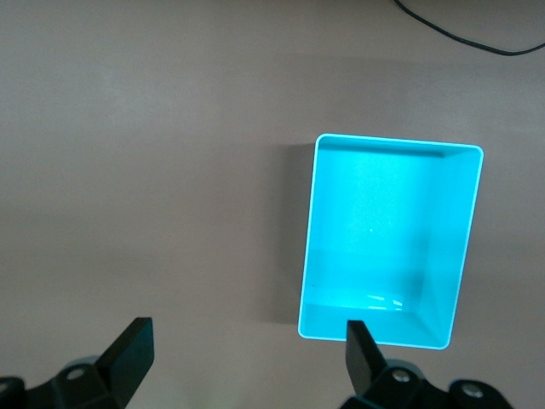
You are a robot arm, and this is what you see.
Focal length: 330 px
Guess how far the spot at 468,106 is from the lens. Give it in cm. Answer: 52 centimetres
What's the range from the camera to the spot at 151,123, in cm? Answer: 55 centimetres
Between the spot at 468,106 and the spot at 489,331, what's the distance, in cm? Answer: 39 centimetres
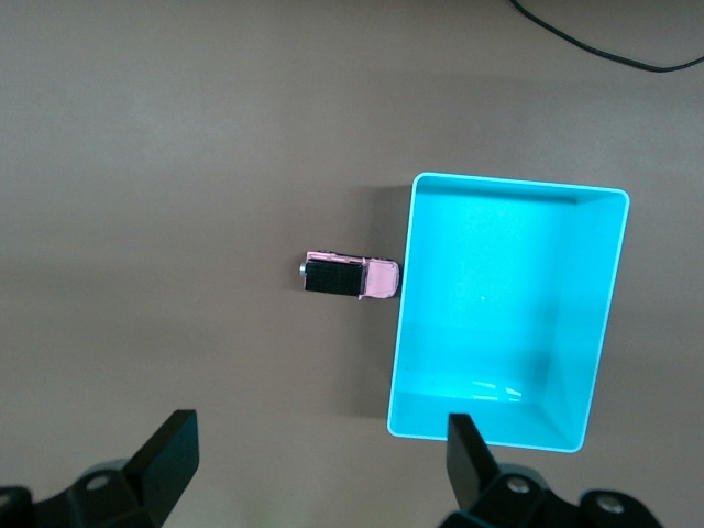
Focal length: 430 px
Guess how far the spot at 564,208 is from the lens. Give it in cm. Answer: 54 centimetres
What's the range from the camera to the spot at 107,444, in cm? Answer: 62 centimetres
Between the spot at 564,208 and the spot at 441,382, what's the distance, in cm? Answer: 28 centimetres
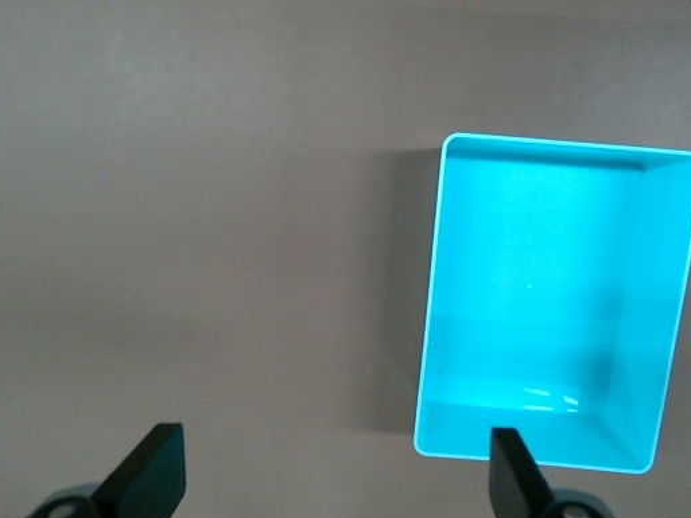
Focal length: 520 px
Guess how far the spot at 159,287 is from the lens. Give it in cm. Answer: 59 centimetres
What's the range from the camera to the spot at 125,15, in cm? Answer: 54 centimetres
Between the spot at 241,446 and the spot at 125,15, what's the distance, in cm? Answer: 49 centimetres
